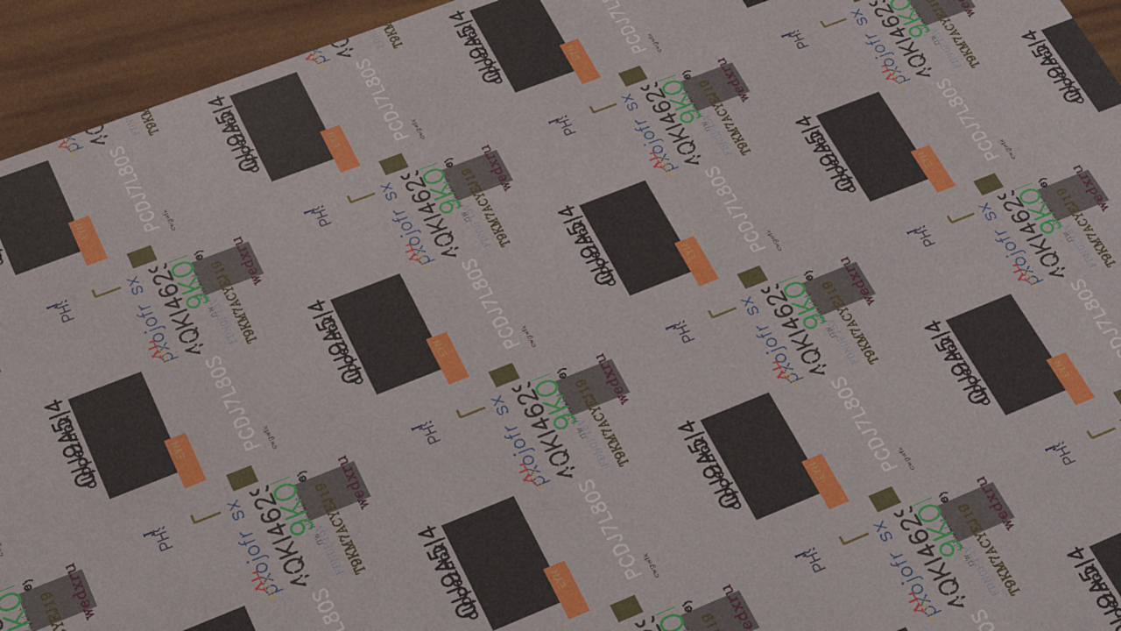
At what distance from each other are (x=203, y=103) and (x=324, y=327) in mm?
57

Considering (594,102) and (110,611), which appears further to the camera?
(594,102)

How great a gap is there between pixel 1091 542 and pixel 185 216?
180mm

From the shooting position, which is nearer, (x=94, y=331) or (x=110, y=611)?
(x=110, y=611)

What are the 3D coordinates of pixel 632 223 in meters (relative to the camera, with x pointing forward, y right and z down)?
(0.485, 0.014, -0.018)

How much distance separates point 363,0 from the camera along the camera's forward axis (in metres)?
0.511

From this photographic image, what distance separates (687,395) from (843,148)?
0.065 meters

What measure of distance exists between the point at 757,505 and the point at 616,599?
0.032 metres

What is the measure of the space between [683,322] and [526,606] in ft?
0.215

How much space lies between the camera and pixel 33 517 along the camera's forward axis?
0.449 m

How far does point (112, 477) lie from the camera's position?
454 millimetres

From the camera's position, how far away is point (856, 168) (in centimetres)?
49.3

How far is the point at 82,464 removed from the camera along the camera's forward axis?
1.493 feet

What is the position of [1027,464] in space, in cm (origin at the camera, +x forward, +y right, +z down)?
(46.0, 8.5, 2.7)

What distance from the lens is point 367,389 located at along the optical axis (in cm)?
46.4

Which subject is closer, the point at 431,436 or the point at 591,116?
the point at 431,436

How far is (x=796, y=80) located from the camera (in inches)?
19.81

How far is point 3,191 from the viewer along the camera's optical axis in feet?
1.592

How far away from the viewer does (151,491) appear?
45.3 centimetres

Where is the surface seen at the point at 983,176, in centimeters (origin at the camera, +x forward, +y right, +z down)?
(49.2, 8.2, -2.7)
